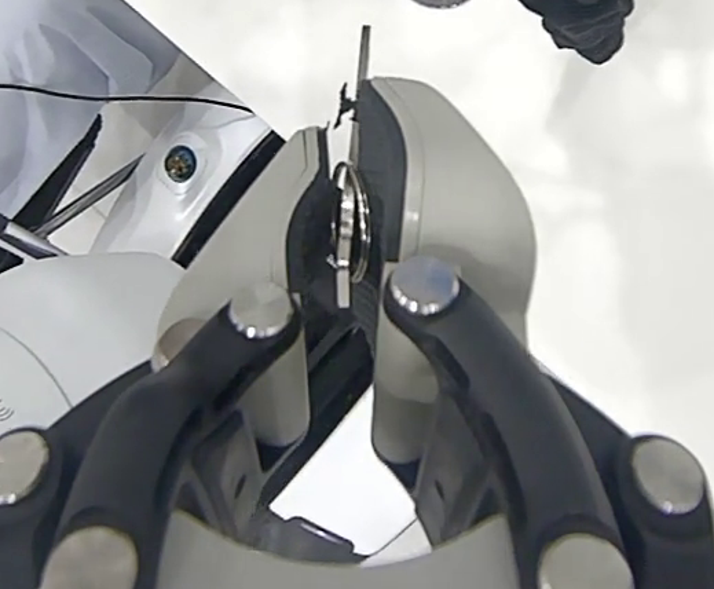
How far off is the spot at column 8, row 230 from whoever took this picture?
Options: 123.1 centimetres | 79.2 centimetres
79.2 centimetres

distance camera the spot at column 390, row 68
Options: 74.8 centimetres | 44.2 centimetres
44.2 centimetres

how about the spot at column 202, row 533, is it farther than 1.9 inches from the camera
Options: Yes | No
Yes

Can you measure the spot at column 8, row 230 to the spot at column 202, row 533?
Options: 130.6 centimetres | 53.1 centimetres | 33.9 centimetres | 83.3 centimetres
83.3 centimetres

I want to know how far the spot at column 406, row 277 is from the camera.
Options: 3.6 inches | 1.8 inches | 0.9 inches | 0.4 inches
3.6 inches

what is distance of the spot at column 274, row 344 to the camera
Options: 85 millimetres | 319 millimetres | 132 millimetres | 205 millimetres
85 millimetres

